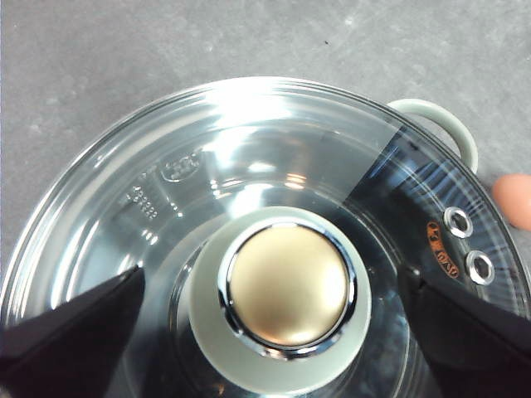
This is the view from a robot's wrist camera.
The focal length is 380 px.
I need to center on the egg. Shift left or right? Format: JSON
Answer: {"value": "right"}
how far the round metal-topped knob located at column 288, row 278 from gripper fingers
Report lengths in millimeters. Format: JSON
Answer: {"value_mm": 12}
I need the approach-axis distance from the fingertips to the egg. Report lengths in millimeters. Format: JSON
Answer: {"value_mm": 189}
